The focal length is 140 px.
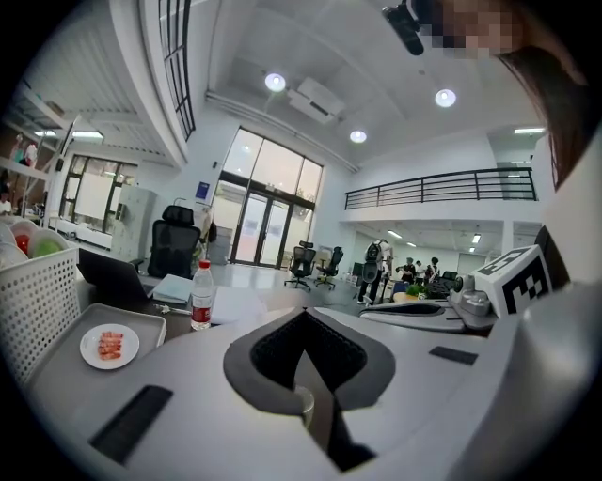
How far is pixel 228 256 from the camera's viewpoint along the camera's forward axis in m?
3.879

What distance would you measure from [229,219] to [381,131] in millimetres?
5783

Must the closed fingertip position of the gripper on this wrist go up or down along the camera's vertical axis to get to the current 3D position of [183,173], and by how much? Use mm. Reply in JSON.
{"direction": "up", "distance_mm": 1755}

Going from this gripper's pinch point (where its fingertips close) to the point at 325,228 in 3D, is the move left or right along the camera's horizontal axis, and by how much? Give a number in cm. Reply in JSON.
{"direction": "right", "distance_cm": 83.7}

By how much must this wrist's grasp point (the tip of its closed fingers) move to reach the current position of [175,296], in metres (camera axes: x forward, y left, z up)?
(0.303, 0.497, -0.170)

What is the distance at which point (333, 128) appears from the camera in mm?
4410

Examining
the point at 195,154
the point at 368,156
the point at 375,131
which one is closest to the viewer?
the point at 195,154

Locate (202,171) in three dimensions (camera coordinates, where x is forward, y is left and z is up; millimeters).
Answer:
(3144, 2694, 1800)

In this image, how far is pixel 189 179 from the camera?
9.747 ft

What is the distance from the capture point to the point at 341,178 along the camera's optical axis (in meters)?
5.567

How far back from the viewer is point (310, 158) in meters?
5.111

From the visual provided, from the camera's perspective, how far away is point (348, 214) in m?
5.283

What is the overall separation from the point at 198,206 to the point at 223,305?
11.196 ft

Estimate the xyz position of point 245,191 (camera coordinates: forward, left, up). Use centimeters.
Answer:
(403.9, 177.2, 144.2)

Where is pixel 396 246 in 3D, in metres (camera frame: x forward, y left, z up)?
(6.611, -4.824, -0.429)

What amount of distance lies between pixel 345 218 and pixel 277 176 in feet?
9.789

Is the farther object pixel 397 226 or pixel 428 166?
pixel 397 226

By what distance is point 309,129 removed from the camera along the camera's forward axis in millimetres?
4354

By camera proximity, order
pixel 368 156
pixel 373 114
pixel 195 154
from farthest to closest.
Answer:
pixel 368 156, pixel 373 114, pixel 195 154

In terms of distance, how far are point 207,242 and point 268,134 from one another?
3.962m

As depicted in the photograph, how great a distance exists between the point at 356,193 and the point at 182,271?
566.9cm

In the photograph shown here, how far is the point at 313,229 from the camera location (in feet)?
16.444

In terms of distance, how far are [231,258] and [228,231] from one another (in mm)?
827

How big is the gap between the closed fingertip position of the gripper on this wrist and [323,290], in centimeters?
366.7

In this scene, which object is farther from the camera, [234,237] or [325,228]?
[325,228]

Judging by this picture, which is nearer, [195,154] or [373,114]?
[195,154]

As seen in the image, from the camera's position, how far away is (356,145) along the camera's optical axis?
4.856m
